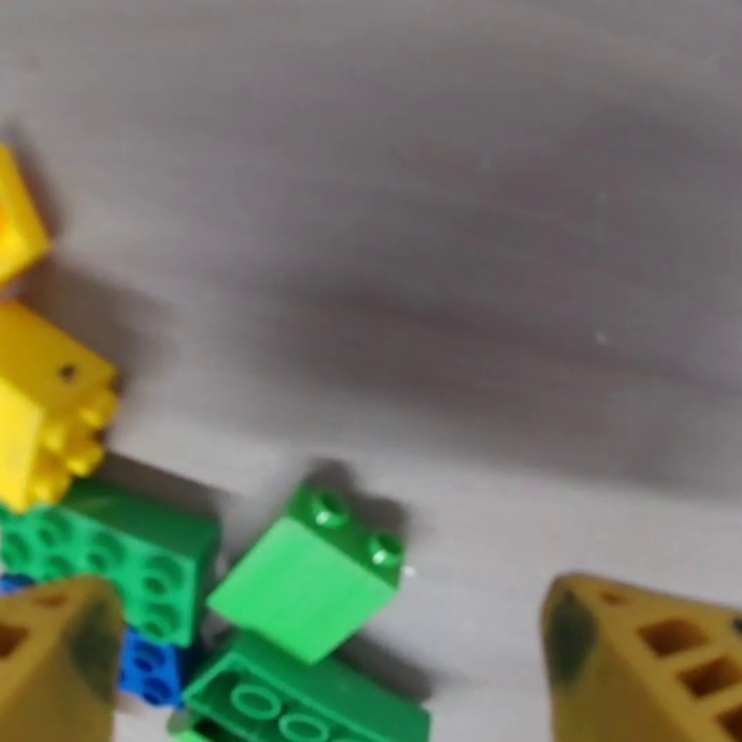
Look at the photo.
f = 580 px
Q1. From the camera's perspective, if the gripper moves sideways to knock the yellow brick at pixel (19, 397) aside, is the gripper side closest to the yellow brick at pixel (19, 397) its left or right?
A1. left

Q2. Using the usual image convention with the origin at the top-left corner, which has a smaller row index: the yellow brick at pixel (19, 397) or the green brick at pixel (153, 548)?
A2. the yellow brick

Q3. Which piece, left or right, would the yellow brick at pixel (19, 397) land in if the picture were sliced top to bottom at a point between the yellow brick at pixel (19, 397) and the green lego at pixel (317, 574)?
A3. left

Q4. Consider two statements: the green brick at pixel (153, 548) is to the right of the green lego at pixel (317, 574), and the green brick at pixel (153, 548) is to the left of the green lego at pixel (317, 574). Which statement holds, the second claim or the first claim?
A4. the second claim

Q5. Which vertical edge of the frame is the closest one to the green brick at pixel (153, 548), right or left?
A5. left

